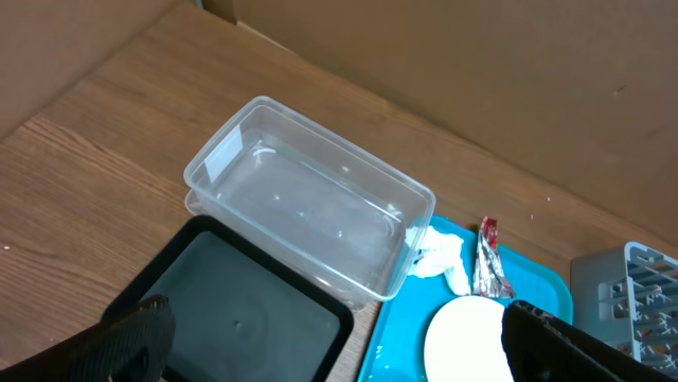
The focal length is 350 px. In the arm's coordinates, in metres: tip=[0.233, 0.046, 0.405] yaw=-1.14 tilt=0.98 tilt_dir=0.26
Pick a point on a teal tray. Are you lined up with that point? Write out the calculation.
Teal tray: at (394, 356)
Spot straight below the gripper: (262, 364)
Gap right in the image ≈ 0.184 m
Gap up in the image ≈ 0.015 m
Image right, in the arm's axes = (cos(yaw), sin(yaw)) = (cos(-1.14), sin(-1.14)) = (0.418, -0.909)
Image up, in the arm's axes = (-sin(yaw), cos(yaw)) = (0.909, 0.418)
Move = gap right · image right + gap up · image up = 0.184 · (0.418, -0.909) + 0.015 · (0.909, 0.418) = (0.091, -0.161) m
New position = tip + move = (0.233, 0.046) + (0.091, -0.161) = (0.324, -0.115) m
Distance to move = √(0.091² + (-0.161)²) = 0.185 m
Lined up (within 0.02 m)? 0.185 ≥ 0.02, so no
